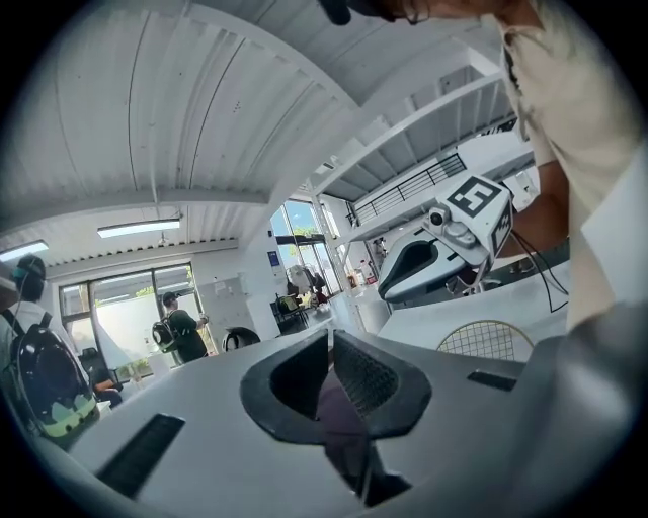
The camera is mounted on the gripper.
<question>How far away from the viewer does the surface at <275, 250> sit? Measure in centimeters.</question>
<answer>456</answer>
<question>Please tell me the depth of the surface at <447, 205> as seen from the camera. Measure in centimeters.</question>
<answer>17</answer>
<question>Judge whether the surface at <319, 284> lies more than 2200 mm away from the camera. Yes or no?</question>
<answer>yes</answer>
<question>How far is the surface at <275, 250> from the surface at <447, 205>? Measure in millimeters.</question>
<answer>4718</answer>
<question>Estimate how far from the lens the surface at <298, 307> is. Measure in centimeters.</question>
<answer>371</answer>
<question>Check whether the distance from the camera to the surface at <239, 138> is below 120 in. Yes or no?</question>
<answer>yes</answer>
